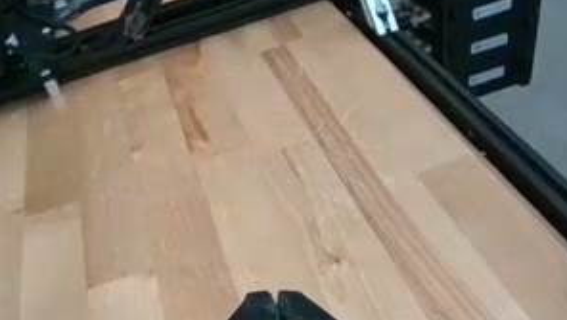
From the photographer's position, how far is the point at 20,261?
428 millimetres

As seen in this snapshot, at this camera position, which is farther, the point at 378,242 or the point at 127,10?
the point at 127,10

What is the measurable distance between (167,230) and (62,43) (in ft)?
1.058

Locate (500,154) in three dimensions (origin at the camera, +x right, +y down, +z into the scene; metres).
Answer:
(0.144, -0.003, 0.436)

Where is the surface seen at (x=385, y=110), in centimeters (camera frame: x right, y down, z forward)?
(7.9, -3.8, 50.5)

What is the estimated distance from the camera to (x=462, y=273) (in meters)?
0.362

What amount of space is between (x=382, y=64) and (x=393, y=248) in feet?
0.730

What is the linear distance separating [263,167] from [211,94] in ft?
0.411

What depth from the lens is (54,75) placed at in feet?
2.038

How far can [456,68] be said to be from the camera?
2.500ft

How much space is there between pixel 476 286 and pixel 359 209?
3.69 inches

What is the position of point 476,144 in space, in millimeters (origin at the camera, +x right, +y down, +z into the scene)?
(135, -10, 460)

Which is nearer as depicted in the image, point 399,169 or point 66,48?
point 399,169

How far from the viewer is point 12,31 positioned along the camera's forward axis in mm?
619

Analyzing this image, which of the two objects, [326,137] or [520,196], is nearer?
[520,196]

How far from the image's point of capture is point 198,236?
16.53 inches

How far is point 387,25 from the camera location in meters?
0.597

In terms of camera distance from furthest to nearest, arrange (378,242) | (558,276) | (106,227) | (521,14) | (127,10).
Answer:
(521,14) → (127,10) → (106,227) → (378,242) → (558,276)

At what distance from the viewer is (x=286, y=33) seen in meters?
0.637

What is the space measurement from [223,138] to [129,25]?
202 mm

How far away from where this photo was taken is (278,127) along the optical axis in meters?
0.509

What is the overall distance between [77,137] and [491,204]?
13.77 inches

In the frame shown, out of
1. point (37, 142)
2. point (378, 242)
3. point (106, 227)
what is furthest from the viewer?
point (37, 142)
